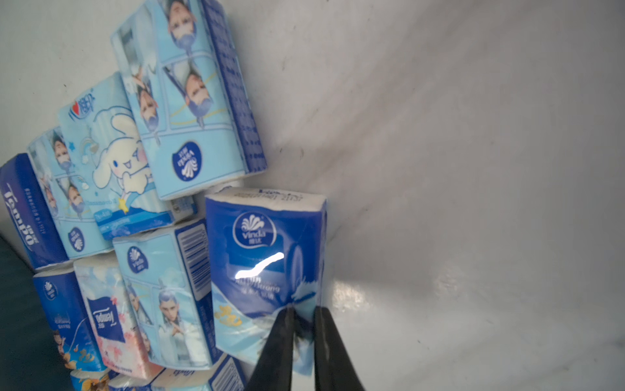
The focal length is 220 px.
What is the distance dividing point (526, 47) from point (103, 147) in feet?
0.59

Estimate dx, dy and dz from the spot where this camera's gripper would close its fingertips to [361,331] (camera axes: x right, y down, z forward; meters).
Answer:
(0.029, 0.014, 0.016)

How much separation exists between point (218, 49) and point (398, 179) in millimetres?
91

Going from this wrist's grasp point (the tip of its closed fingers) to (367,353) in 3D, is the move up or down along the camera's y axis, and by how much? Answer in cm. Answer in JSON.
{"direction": "down", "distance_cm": 2.5}

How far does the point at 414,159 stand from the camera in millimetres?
89

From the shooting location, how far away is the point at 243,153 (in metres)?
0.09

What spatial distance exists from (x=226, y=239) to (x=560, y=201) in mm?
122

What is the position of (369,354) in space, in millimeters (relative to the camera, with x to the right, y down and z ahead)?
(34, 76, 112)

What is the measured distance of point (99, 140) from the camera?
11.0cm

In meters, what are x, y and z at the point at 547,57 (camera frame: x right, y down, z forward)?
(0.079, -0.041, 0.070)

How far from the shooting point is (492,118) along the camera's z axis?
3.07 inches

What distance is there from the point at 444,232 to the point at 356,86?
6.7 centimetres

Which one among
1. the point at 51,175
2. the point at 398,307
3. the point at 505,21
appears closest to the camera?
the point at 505,21

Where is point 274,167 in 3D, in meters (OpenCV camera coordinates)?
(-0.015, -0.013, 0.111)

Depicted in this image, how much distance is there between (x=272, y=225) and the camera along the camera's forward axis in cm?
8.2

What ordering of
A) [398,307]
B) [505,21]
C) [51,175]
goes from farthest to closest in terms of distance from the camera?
[51,175]
[398,307]
[505,21]

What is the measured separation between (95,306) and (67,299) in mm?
33

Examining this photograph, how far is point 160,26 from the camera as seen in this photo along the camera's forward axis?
0.285 feet

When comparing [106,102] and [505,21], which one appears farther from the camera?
[106,102]

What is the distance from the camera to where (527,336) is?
0.09 m

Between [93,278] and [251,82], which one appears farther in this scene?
[93,278]

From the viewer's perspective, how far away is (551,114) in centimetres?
7.2

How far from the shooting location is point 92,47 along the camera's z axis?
5.58 inches

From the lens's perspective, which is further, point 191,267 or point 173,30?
point 191,267

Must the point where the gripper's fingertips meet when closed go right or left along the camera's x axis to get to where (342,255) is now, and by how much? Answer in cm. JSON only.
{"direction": "right", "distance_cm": 1.9}

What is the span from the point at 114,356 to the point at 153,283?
3.13 inches

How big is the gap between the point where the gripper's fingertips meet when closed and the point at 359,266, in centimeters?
3.4
